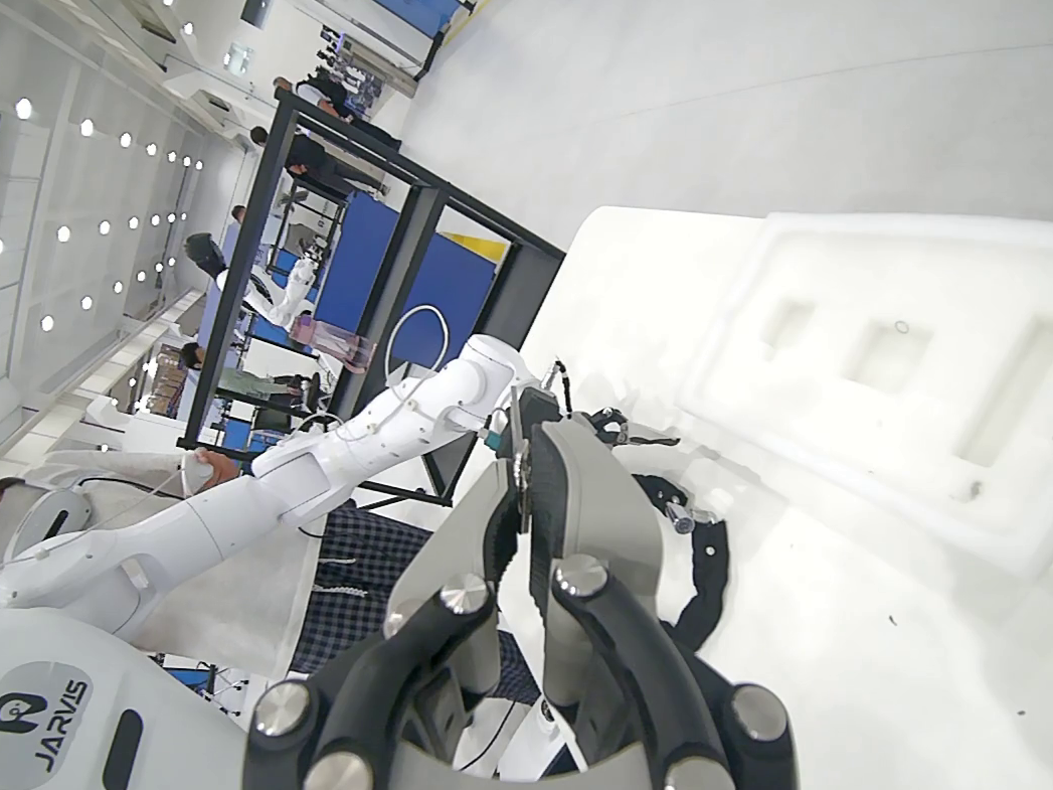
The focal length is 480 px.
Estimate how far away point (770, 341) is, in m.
0.42
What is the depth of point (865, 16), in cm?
111.9
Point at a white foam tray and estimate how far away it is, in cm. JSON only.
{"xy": [970, 373], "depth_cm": 29.8}
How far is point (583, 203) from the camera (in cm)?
198.0
